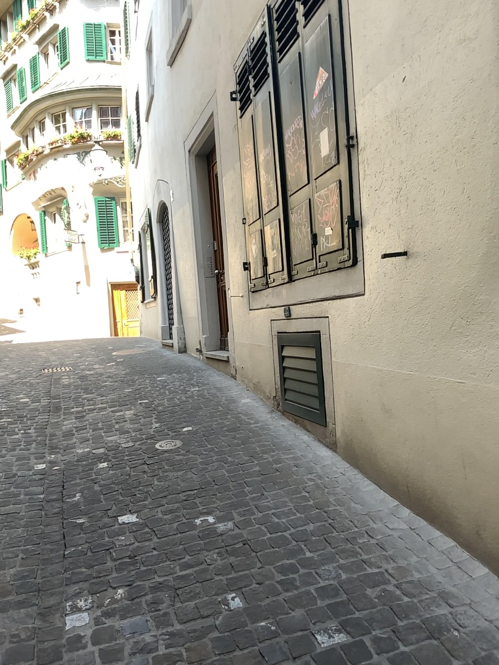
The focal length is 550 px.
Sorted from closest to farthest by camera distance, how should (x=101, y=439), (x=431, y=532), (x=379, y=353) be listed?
(x=431, y=532)
(x=379, y=353)
(x=101, y=439)

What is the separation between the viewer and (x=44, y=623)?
6.82ft

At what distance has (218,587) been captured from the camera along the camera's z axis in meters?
2.22

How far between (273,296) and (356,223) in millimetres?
1521

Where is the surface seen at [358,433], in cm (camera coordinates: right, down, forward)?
(62, 59, 319)

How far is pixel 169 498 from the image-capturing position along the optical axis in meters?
3.05

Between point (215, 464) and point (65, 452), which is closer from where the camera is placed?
point (215, 464)

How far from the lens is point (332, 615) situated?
200 centimetres

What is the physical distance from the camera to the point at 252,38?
4.61 meters

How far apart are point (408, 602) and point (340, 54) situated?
107 inches

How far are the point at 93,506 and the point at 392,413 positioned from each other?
1.68m

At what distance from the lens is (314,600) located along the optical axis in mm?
2096

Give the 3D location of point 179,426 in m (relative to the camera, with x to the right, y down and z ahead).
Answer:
(-0.56, 0.75, 4.36)

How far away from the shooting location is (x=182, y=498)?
3033mm

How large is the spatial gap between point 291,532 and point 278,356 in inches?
78.6

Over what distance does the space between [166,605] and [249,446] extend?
1.70 metres

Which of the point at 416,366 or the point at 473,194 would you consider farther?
the point at 416,366

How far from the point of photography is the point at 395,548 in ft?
7.88

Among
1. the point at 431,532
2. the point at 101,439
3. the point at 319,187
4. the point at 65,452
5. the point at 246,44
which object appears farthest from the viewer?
the point at 246,44

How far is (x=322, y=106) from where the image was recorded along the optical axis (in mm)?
3312

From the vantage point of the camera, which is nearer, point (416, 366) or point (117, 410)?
point (416, 366)

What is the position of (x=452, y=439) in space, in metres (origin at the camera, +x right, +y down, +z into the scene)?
(0.85, 0.46, 2.35)

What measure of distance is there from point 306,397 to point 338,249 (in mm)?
1196
